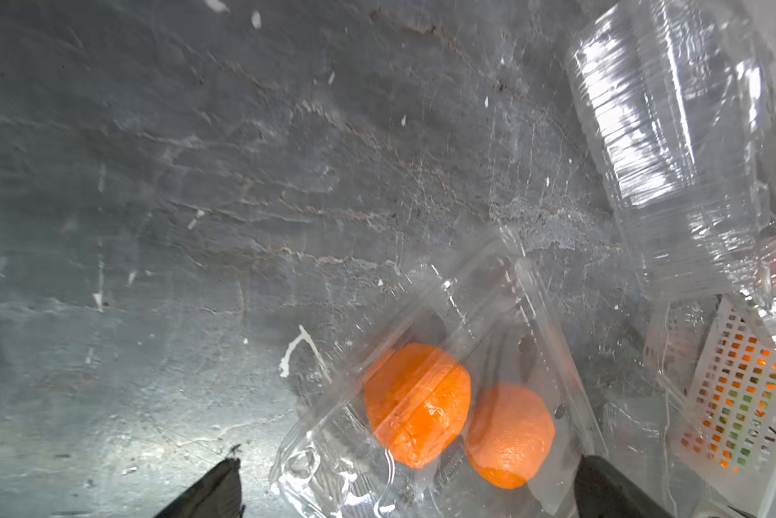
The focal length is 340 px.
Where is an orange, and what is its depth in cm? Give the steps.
Location: (418, 387)
Endpoints: (377, 438), (456, 360)
Span in the image = sqrt((456 - 377)^2 + (438 - 360)^2) = 111 px
Real span: about 5.6 cm
Distance from the camera = focal length * real span / span in the image = 340 * 5.6 / 111 = 17.2 cm
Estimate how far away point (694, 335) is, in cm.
43.1
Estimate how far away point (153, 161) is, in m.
0.13
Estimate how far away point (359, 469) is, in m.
0.20
